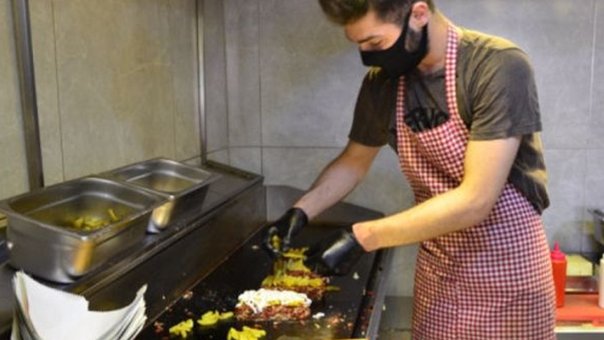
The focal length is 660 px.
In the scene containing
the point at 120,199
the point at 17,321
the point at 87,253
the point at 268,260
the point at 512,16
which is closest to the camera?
the point at 17,321

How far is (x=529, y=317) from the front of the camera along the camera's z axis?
1684mm

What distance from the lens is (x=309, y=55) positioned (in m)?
2.95

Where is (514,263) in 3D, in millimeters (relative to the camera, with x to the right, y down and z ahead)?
(543, 240, 1663)

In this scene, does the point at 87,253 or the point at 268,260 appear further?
the point at 268,260

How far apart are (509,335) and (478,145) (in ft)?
1.80

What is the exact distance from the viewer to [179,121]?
2612 mm

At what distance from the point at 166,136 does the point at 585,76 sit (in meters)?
1.75

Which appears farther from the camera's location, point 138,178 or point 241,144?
point 241,144

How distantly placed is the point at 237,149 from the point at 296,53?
1.70 feet

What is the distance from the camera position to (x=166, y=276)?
73.3 inches

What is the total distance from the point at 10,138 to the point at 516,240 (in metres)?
1.27

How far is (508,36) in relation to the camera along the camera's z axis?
2794 mm

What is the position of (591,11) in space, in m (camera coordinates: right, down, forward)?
(1.21, -0.66, 2.73)

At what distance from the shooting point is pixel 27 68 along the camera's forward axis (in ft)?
5.44

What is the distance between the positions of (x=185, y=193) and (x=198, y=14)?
1.14m

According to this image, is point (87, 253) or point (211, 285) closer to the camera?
point (87, 253)

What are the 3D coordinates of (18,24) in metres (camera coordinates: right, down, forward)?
(-0.68, -0.35, 1.63)

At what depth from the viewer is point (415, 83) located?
1687mm

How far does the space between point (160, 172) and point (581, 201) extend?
72.2 inches

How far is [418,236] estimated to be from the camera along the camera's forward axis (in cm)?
151

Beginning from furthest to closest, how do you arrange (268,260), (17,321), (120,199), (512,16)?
(512,16)
(268,260)
(120,199)
(17,321)

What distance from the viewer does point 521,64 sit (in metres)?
1.49
